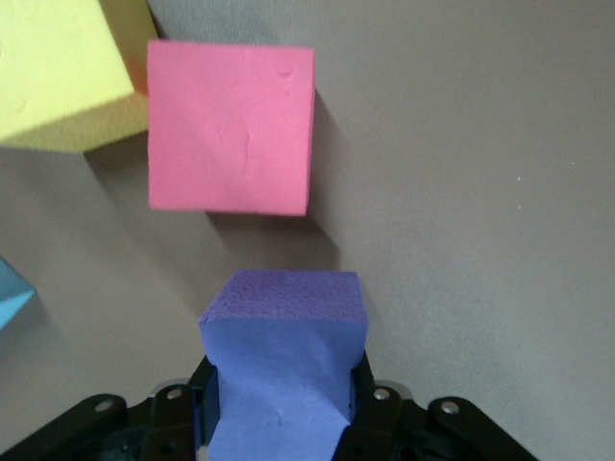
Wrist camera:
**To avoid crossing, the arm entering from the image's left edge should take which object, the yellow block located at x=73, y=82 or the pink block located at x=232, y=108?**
the yellow block

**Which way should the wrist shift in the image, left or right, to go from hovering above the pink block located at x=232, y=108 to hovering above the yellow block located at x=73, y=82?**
left

